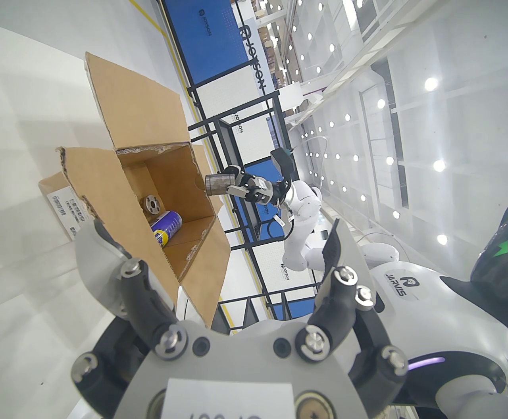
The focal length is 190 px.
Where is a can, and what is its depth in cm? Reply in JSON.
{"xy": [166, 226], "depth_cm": 48.2}
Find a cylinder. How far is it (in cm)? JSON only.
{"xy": [216, 183], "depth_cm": 44.9}
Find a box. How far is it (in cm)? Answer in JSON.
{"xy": [156, 127], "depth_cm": 36.2}
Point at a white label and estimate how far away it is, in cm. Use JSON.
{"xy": [69, 208], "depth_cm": 29.1}
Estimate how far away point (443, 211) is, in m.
3.651
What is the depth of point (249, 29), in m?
2.699
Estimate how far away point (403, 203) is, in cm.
443.0
